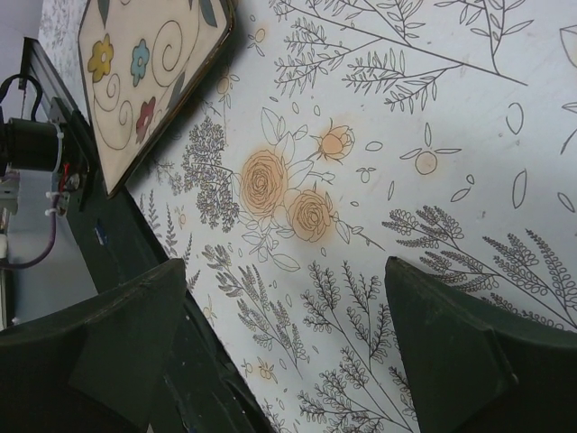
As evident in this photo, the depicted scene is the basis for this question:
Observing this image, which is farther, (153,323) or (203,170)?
(203,170)

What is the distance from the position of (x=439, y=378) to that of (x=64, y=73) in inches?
22.85

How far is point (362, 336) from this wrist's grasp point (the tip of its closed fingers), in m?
0.051

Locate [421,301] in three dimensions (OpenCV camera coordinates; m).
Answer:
(0.040, 0.025, 0.107)

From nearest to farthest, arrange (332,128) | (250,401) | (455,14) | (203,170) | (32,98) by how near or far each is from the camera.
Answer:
(455,14) < (332,128) < (250,401) < (203,170) < (32,98)

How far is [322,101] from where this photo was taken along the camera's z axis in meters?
0.179

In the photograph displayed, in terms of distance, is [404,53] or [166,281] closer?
[166,281]

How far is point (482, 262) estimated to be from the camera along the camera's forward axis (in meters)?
0.129

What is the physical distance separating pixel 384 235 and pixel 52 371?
4.99 inches

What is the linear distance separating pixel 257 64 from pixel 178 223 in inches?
5.20

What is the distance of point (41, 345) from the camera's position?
0.203 feet

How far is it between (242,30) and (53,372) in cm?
21.7

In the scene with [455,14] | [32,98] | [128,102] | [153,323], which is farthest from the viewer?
[32,98]

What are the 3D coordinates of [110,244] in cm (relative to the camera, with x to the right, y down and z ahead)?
(-18.9, 2.6, 37.3)

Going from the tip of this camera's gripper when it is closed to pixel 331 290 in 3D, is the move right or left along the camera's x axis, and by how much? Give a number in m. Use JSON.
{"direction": "right", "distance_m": 0.022}

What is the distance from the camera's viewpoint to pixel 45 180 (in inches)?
21.88

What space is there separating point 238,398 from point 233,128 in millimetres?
175

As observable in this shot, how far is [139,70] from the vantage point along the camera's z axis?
30.0 centimetres

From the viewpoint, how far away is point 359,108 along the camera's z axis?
16.4 centimetres

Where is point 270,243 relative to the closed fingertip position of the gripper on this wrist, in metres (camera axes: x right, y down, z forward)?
(-0.009, -0.006, 0.056)

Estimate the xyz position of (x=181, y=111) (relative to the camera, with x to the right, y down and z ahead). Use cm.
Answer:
(-8.2, -8.4, 27.2)

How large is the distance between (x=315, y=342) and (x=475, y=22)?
156 mm

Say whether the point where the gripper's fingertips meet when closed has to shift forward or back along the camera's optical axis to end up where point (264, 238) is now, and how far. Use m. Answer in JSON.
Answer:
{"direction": "forward", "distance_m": 0.059}

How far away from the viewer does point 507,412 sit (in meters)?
0.068

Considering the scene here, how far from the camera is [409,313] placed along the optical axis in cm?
11.7

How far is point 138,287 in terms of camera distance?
0.106 metres

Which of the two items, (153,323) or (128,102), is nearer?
(153,323)
